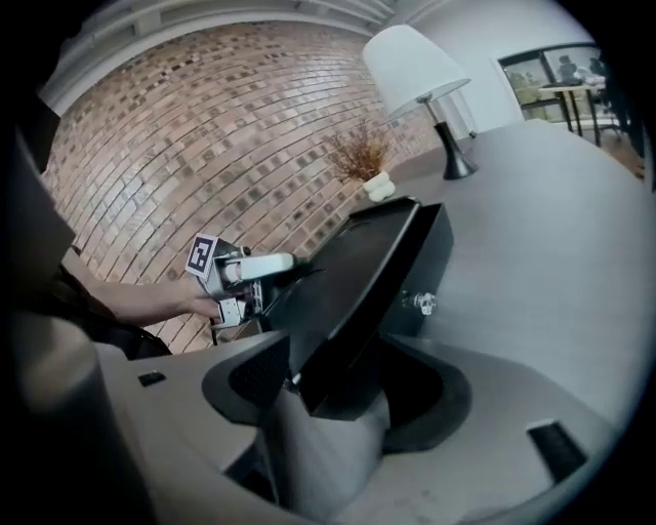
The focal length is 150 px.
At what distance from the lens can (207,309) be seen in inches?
8.29

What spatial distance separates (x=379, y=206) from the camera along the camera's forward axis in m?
0.228

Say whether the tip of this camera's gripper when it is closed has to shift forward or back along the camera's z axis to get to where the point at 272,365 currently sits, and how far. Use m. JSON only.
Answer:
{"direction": "back", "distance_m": 0.034}

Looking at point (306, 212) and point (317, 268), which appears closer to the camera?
point (317, 268)

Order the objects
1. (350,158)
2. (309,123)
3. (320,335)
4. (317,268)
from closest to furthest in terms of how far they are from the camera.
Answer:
(320,335)
(317,268)
(350,158)
(309,123)

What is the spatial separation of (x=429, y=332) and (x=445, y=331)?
16mm

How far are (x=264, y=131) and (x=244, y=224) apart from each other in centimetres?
42.5

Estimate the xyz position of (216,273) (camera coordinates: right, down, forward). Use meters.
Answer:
(-0.157, 0.019, 0.190)

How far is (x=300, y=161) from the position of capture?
2.051ft

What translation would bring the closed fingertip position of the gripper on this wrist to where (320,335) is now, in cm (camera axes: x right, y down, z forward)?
(0.0, 1.2, 1.9)

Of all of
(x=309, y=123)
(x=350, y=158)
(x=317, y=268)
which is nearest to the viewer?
(x=317, y=268)

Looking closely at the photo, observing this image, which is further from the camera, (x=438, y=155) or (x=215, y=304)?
(x=438, y=155)

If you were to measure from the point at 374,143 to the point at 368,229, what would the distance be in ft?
1.154

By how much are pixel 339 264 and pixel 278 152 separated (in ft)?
2.140

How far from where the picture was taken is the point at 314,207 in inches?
26.54

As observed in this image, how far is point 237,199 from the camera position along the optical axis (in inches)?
20.24

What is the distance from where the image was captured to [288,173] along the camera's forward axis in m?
0.604

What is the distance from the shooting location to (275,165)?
572mm

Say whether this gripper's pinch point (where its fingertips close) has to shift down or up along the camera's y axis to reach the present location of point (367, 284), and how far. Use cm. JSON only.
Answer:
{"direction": "up", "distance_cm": 3.2}

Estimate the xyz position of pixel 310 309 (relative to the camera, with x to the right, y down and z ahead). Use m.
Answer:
(-0.020, 0.053, 0.160)

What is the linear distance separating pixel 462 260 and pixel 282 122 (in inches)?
33.41

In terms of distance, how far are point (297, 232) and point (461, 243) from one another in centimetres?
57.2

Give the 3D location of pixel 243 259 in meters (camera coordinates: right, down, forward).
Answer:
(-0.110, 0.000, 0.185)

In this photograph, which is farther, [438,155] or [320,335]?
[438,155]

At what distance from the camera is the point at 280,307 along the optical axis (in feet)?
0.703

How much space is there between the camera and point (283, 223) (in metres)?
0.611

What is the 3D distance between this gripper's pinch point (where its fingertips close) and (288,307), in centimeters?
10.2
